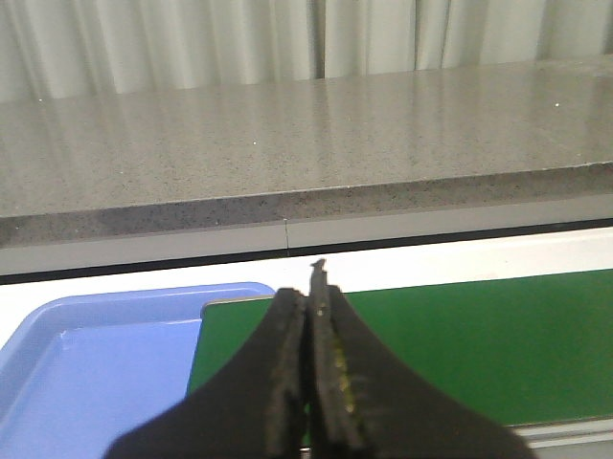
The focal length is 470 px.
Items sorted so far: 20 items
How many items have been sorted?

So far, 20 items have been sorted.

What is the Euclidean distance between the point at (x=395, y=407) and the belt at (x=460, y=345)? Answer in centimeters. Digits only.

32.2

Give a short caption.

Blue tray beside a green surface

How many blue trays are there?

There is one blue tray.

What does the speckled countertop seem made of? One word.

Stone

Need to know if the blue tray at (x=95, y=363) is further from the camera than the belt at (x=460, y=345).

yep

